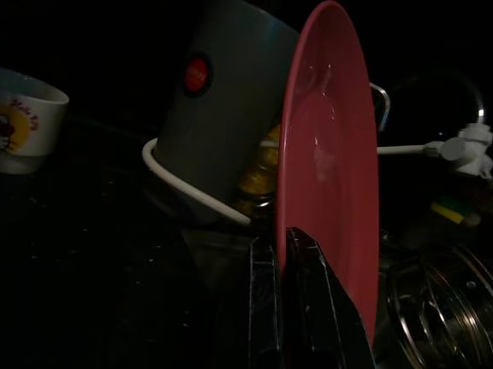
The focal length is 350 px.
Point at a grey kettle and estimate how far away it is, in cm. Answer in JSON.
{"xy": [222, 102], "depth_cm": 36.3}
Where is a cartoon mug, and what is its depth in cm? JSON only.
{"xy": [18, 119], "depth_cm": 30.6}
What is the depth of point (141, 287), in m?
0.281
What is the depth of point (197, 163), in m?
0.387
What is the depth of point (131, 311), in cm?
25.4
